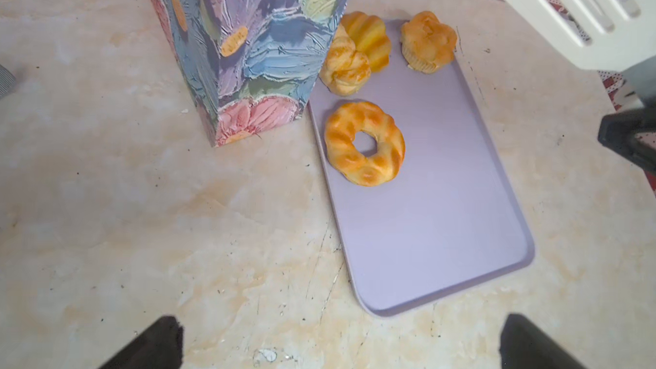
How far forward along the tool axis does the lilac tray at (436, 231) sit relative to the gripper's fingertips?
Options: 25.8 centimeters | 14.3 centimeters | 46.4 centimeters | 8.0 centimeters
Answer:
25.8 centimeters
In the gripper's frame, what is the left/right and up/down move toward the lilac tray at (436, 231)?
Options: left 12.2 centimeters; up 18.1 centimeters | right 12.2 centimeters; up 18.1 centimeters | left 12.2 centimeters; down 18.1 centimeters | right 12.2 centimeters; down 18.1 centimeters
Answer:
right 12.2 centimeters; down 18.1 centimeters
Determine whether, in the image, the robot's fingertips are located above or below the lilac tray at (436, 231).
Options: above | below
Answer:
below
